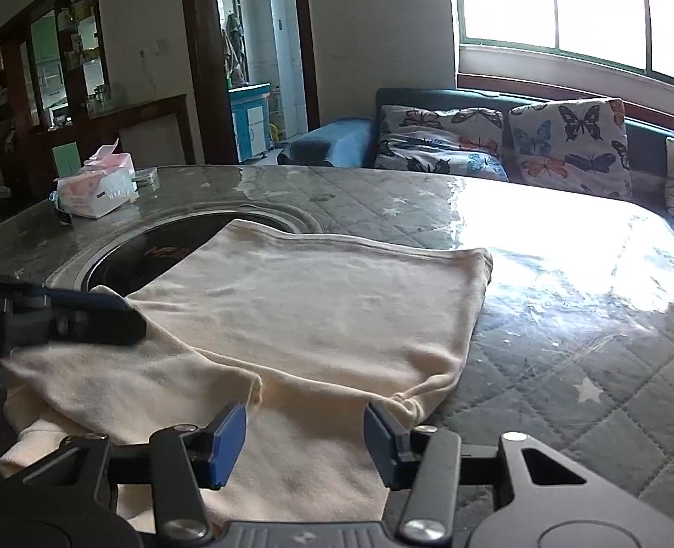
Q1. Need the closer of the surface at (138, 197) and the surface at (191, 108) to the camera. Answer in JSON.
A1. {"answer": "surface at (138, 197)"}

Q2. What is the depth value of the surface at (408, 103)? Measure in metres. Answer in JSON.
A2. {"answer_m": 1.91}

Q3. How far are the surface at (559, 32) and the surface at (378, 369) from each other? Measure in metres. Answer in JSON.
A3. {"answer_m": 2.88}

